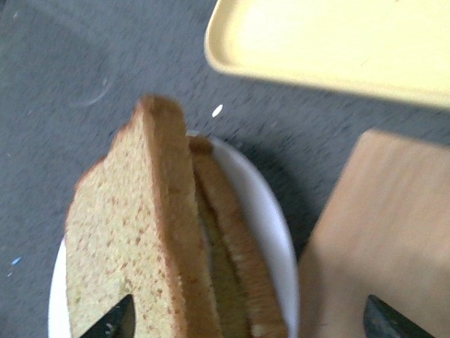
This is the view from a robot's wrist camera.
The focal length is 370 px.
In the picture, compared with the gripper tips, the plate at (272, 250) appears higher.
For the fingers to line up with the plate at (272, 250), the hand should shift 1.7 centimetres right.
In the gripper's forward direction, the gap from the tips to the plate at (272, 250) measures 5.3 centimetres.
